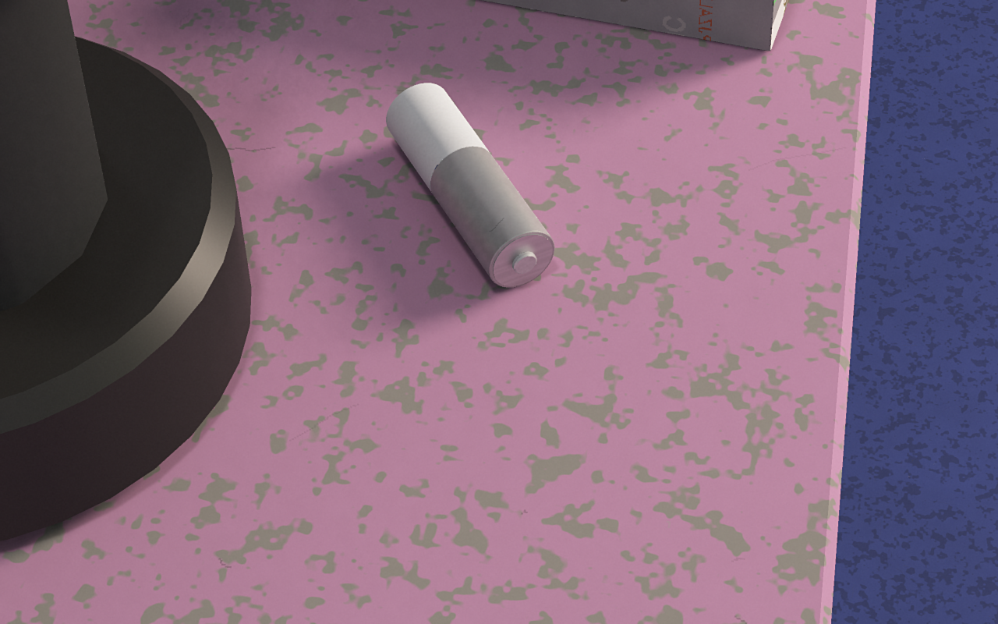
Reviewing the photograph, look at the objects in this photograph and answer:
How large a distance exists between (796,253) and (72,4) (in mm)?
176

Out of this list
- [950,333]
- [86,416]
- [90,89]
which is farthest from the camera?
[950,333]

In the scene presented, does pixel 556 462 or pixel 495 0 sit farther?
pixel 495 0

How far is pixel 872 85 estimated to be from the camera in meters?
1.797

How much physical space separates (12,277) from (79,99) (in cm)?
3.3

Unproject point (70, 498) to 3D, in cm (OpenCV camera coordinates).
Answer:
(-7.6, 3.3, 41.7)

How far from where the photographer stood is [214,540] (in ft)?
1.379

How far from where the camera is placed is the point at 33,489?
411 mm

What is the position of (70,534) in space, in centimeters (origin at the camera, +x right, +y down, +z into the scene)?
(-7.7, 4.0, 42.2)

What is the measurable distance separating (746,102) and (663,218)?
40 mm

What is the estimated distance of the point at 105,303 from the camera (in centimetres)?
41.3

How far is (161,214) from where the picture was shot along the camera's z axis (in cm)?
42.9

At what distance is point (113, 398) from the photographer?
408 mm

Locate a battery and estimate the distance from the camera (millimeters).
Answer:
[470,186], 462 millimeters

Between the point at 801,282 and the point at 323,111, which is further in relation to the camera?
the point at 323,111

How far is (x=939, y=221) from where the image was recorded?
1692 millimetres

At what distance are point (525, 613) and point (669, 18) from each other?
159mm

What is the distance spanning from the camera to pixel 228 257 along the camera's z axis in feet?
1.407
